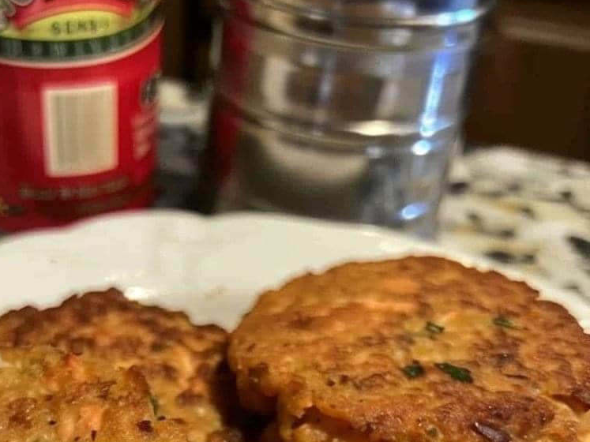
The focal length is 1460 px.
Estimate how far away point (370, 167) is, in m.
0.460
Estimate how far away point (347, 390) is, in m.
0.334
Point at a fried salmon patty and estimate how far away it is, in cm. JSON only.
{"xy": [163, 368], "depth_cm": 36.0}
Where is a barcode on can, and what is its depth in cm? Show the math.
Pixel: (81, 129)
Opposite edges: (74, 175), (87, 85)
Span in the image = sqrt((87 - 74)**2 + (175 - 85)**2) = 91 px
True span ~ 2.6 cm
Distance = focal length * true span / span in the image = 1460 * 2.6 / 91 = 41.7 cm
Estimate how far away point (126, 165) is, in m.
0.446
